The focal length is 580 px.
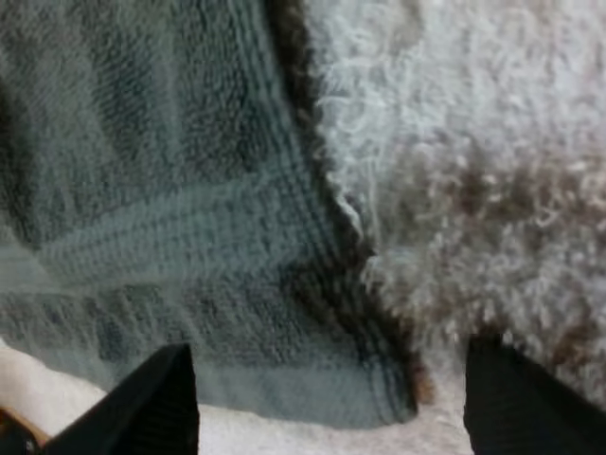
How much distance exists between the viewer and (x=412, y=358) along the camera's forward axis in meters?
0.135

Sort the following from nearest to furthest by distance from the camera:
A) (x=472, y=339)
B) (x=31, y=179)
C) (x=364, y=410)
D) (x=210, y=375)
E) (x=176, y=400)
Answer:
(x=176, y=400) < (x=472, y=339) < (x=364, y=410) < (x=210, y=375) < (x=31, y=179)

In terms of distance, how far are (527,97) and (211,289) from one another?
92 millimetres

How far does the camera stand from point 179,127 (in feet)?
0.452

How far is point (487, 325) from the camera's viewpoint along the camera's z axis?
0.118 m

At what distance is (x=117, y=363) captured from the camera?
20.9 centimetres

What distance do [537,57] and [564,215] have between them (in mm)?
27

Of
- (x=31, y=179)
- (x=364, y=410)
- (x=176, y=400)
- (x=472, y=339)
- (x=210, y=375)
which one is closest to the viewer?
(x=176, y=400)

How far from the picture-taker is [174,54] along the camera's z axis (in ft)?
0.436

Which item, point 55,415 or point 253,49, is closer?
point 253,49

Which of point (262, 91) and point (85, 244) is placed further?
point (85, 244)

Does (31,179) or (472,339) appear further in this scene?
(31,179)

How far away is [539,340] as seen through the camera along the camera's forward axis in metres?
0.111

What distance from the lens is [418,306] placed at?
0.420 ft

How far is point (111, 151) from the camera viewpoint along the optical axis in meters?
0.163

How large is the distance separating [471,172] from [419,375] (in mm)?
52

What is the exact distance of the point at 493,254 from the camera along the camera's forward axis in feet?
0.364

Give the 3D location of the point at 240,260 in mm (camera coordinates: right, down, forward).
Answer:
(-17, 6, 139)

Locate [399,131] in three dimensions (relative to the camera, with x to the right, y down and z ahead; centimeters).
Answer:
(1.8, -2.1, 11.5)

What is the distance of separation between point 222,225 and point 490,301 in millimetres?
64

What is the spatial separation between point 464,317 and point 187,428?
6.1 centimetres

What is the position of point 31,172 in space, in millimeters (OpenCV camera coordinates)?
(-94, -21, 197)
